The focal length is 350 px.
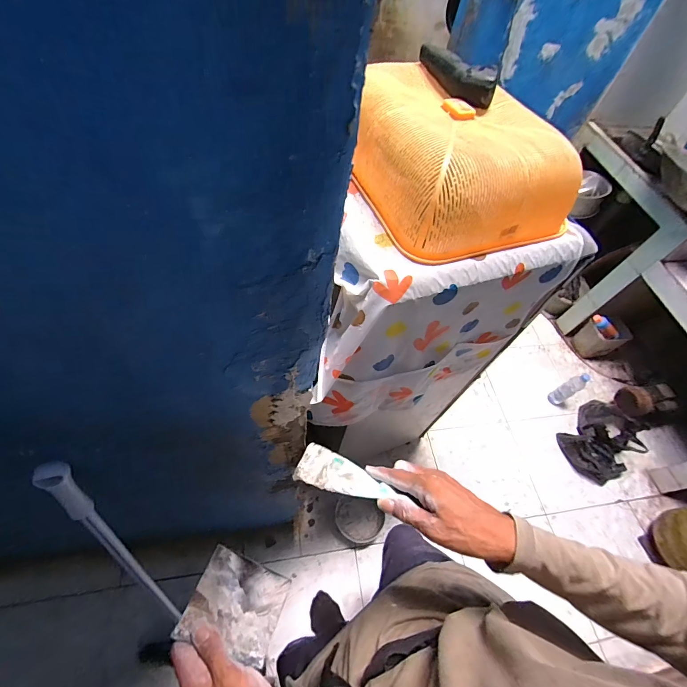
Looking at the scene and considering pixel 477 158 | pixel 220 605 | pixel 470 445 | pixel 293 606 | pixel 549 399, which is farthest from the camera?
pixel 549 399

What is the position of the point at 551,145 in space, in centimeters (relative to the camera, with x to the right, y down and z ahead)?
(31.5, -30.0, 52.8)

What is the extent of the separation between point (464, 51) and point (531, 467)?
1763 mm

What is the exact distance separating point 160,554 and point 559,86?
257.3 cm

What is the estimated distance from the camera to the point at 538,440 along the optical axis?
155.4 centimetres

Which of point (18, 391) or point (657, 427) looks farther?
point (657, 427)

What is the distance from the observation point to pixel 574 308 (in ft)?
6.402

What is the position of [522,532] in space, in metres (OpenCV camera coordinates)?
(0.166, 0.175, 0.323)

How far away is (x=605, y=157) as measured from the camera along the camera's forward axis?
5.980 ft

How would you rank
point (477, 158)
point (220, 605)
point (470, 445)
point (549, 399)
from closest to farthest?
point (220, 605) < point (477, 158) < point (470, 445) < point (549, 399)

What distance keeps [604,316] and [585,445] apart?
0.686 metres

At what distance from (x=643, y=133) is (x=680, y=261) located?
0.716 metres

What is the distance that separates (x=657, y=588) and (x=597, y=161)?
2233 mm

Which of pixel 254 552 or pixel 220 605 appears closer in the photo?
pixel 220 605

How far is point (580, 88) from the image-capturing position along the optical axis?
1.691 m

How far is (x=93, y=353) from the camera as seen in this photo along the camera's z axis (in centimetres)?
112.6

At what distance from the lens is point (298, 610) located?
1.173 metres

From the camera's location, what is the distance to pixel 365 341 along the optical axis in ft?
1.875

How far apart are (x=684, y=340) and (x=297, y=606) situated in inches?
69.39

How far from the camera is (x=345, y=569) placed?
125.0 centimetres

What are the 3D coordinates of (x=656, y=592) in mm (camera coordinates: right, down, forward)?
(269, 214, 300)

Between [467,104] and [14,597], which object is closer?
[467,104]

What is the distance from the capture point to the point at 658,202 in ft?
4.873
